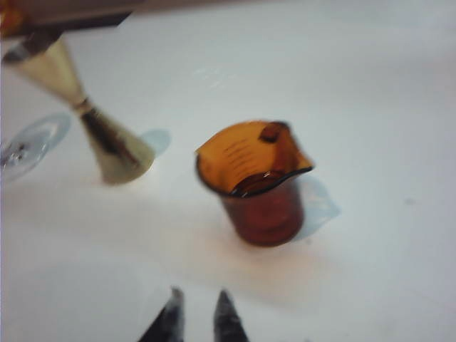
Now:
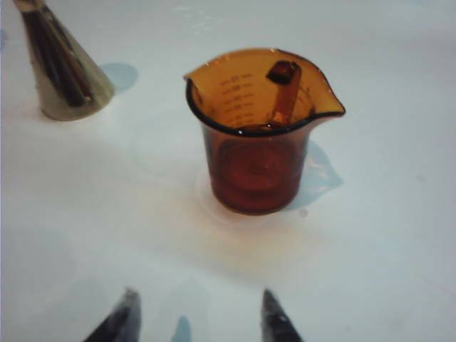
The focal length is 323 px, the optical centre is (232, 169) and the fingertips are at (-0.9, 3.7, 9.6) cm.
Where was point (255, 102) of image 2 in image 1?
[255, 157]
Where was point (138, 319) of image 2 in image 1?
[184, 318]
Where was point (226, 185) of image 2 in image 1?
[242, 227]
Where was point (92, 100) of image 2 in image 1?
[139, 165]
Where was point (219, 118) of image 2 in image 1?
[229, 175]
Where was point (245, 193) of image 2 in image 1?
[257, 231]
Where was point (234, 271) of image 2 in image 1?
[255, 294]
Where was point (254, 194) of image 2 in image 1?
[264, 231]
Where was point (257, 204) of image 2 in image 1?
[269, 238]
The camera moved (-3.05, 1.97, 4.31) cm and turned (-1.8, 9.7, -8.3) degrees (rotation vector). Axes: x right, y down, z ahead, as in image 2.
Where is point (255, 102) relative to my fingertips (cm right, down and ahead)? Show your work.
Match in image 1: (255, 157)
Lens distortion: small
With the camera's turn undone = (255, 157) rotated by (1.8, -9.7, 8.3) degrees = (203, 146)
Parallax in x = 203 - 255 = -52 px
Pixels from centre = 203 - 232 = -29 px
Depth = (focal length * move right - pixels from centre * move ahead) / parallax = (323 * (-3.05) - (-29) * 4.31) / (-52) = (-985.15 - (-124.99)) / (-52) = -860.16 / (-52) = 16.5 cm
Right of the camera = (x - centre x) * depth / focal length = (255 - 232) * 16.5 / 323 = 1.2 cm
Down from the camera = (y - centre y) * depth / focal length = (102 - 169) * 16.5 / 323 = -3.4 cm
Offset = (right, down, depth) - fingertips = (1.2, -3.4, 16.5) - (-0.9, 3.7, 9.6) = (2.1, -7.1, 6.9) cm
Between the fingers? no
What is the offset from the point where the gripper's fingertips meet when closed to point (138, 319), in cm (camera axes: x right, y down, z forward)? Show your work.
Match in image 1: (184, 318)
Lens distortion: small
With the camera's turn undone = (184, 318) rotated by (1.8, -9.7, 8.3) degrees = (106, 300)
Parallax in x = 106 - 138 = -32 px
Pixels from centre = 106 - 232 = -126 px
Depth = (focal length * move right - pixels from centre * move ahead) / parallax = (323 * (-3.05) - (-126) * 4.31) / (-32) = (-985.15 - (-543.06)) / (-32) = -442.09 / (-32) = 13.8 cm
Right of the camera = (x - centre x) * depth / focal length = (138 - 232) * 13.8 / 323 = -4.0 cm
Down from the camera = (y - centre y) * depth / focal length = (319 - 169) * 13.8 / 323 = 6.4 cm
Offset = (right, down, depth) - fingertips = (-4.0, 6.4, 13.8) - (-0.9, 3.7, 9.6) = (-3.1, 2.7, 4.2) cm
Between the fingers? no
